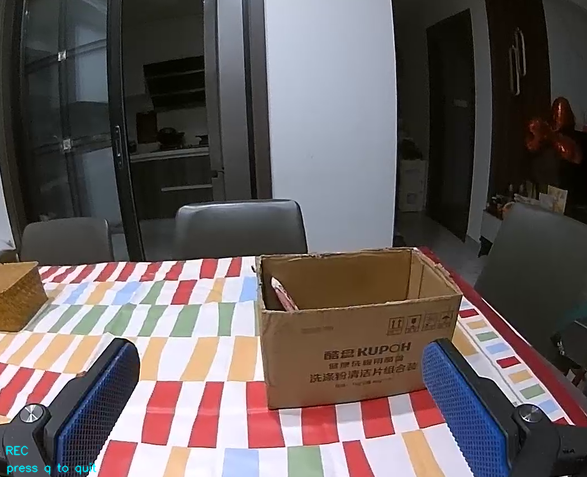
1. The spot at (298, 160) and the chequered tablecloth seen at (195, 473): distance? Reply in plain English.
1.4 m
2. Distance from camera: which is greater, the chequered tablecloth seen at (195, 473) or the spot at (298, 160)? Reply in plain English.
The spot at (298, 160) is the farther one.
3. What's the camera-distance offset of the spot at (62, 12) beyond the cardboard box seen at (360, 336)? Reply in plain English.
I'd say 0.9 m.
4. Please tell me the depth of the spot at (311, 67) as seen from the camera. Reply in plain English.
About 1.4 m.
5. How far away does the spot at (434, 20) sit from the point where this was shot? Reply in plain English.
Estimated at 2.9 m.
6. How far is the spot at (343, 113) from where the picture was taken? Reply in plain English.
Looks like 1.5 m.
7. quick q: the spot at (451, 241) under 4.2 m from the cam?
yes
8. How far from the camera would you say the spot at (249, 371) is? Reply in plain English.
It's 0.5 m away.
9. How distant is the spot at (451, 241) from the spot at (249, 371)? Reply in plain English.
It comes to 2.9 m.
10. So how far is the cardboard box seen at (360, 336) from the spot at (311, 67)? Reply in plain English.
roughly 1.4 m
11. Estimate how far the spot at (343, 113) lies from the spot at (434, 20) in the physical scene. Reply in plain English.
~2.5 m
